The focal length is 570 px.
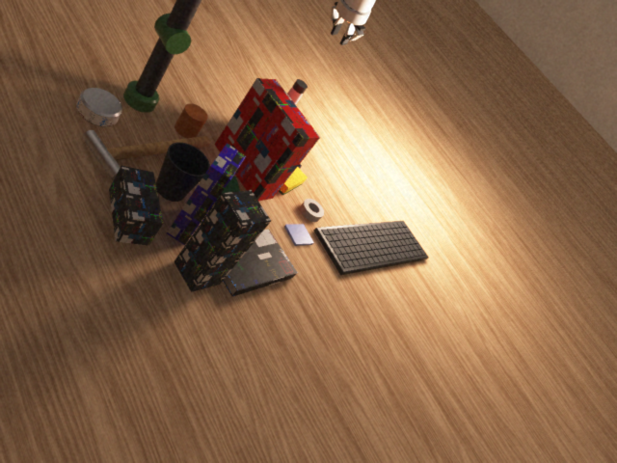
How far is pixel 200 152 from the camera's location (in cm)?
114.1

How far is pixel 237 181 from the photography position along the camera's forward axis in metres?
1.302

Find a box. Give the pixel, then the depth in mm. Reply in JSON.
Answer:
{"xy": [222, 239], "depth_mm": 946}

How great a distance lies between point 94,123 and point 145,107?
13.8cm

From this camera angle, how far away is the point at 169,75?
55.77 inches

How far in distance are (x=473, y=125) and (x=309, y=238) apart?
1.477 meters

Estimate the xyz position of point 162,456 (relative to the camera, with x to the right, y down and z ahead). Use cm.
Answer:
(-20.7, 31.9, 80.6)

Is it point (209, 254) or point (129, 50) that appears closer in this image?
point (209, 254)

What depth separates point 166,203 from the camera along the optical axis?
3.705 feet

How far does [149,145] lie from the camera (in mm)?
1171

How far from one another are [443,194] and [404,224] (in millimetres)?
373

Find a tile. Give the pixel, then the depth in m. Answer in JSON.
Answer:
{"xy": [299, 234], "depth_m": 1.296}

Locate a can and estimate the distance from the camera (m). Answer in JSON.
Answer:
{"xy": [98, 107], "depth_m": 1.141}

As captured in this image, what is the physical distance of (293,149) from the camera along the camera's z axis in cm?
119.0

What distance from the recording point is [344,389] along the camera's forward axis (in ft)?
3.555

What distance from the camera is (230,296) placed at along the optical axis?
106.9 centimetres

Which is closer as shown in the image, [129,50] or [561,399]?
[129,50]

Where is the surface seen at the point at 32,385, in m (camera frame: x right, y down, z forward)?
(-0.373, 0.207, 0.768)

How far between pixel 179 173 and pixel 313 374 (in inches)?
17.91

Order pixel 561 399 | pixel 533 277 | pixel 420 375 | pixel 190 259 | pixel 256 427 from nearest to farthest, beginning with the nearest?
1. pixel 256 427
2. pixel 190 259
3. pixel 420 375
4. pixel 561 399
5. pixel 533 277
